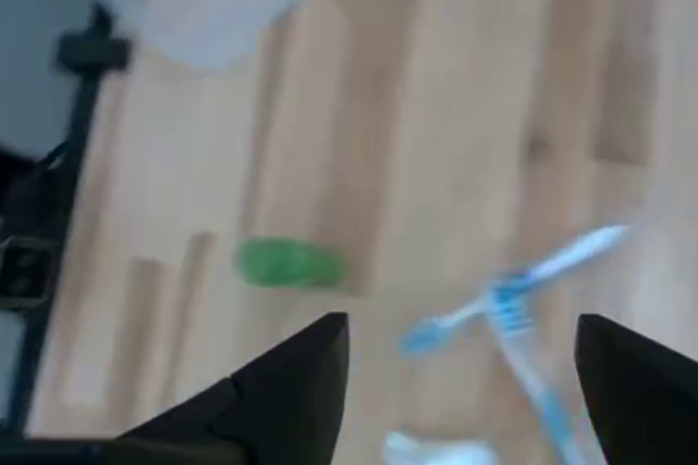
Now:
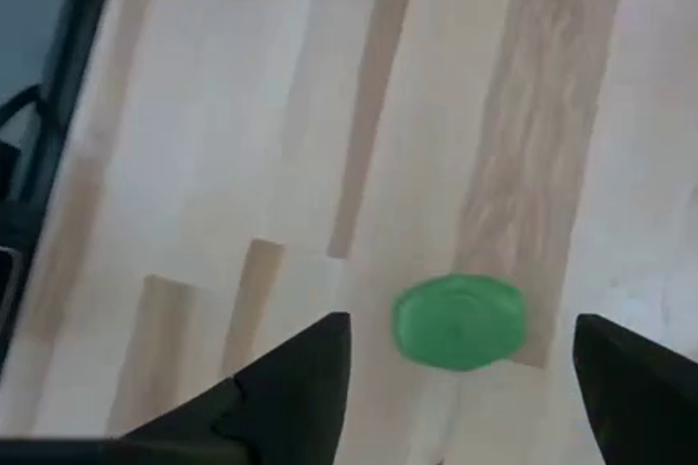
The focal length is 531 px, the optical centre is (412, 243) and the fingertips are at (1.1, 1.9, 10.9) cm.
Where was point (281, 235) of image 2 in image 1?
[209, 227]
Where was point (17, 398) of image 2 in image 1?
[56, 346]
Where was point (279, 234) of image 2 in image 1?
[208, 227]
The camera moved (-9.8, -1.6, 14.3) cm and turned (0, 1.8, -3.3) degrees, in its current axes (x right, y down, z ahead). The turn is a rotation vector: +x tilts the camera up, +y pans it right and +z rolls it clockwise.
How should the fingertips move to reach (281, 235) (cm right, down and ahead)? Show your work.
Match in image 1: (209, 227)
Lens distortion: small
With the camera's turn undone = (209, 227) rotated by (0, -1.8, 3.3) degrees = (191, 215)
Shift in x = 191 − 281 = -90 px
Pixels from centre = 191 − 412 = -221 px
Depth = (focal length × move right − pixels from centre × move ahead) / shift = (531 × (-9.8) − (-221) × 14.3) / (-90) = (-5203.8 − (-3160.3)) / (-90) = -2043.5 / (-90) = 22.7 cm
Right of the camera = (x − centre x) × depth / focal length = (281 − 412) × 22.7 / 531 = -5.6 cm
Down from the camera = (y − centre y) × depth / focal length = (235 − 243) × 22.7 / 531 = -0.3 cm
From the fingertips = (right, down, depth) − fingertips = (-5.6, -0.3, 22.7) − (1.1, 1.9, 10.9) = (-6.7, -2.2, 11.8) cm
Between the fingers? no
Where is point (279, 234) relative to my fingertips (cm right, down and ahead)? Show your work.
Match in image 1: (208, 227)
Lens distortion: small
With the camera's turn undone = (208, 227) rotated by (0, -1.8, 3.3) degrees = (190, 214)
Shift in x = 190 − 279 = -89 px
Pixels from centre = 190 − 412 = -222 px
Depth = (focal length × move right − pixels from centre × move ahead) / shift = (531 × (-9.8) − (-222) × 14.3) / (-89) = (-5203.8 − (-3174.6)) / (-89) = -2029.2 / (-89) = 22.8 cm
Right of the camera = (x − centre x) × depth / focal length = (279 − 412) × 22.8 / 531 = -5.7 cm
Down from the camera = (y − centre y) × depth / focal length = (234 − 243) × 22.8 / 531 = -0.4 cm
From the fingertips = (right, down, depth) − fingertips = (-5.7, -0.4, 22.8) − (1.1, 1.9, 10.9) = (-6.8, -2.3, 11.9) cm
Between the fingers? no
